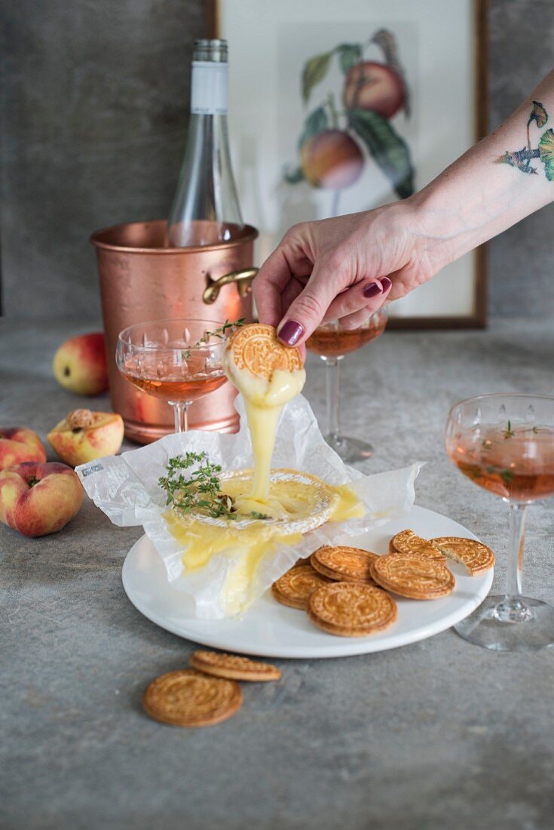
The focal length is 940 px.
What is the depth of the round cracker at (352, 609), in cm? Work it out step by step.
Edge pixels: (307, 609), (397, 609)
Physical span ≈ 9.3 cm
Span in pixels = 397 - 307 = 90 px
Depth = focal length × physical span / span in pixels = 940 × 9.3 / 90 = 97.1 cm
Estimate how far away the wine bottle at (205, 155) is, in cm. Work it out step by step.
Edge pixels: (204, 39), (204, 245)
Physical span ≈ 38.9 cm
Span in pixels = 245 - 39 = 206 px
Depth = focal length × physical span / span in pixels = 940 × 38.9 / 206 = 177.5 cm
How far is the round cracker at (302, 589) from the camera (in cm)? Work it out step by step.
Edge pixels: (311, 566), (277, 601)
Physical span ≈ 5.5 cm
Span in pixels = √((311 - 277)² + (601 - 566)²) = 49 px
Depth = focal length × physical span / span in pixels = 940 × 5.5 / 49 = 105.5 cm
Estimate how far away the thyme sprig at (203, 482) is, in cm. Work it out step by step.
Edge pixels: (166, 498), (235, 499)
Physical span ≈ 8.5 cm
Span in pixels = √((235 - 166)² + (499 - 498)²) = 69 px
Depth = focal length × physical span / span in pixels = 940 × 8.5 / 69 = 115.8 cm
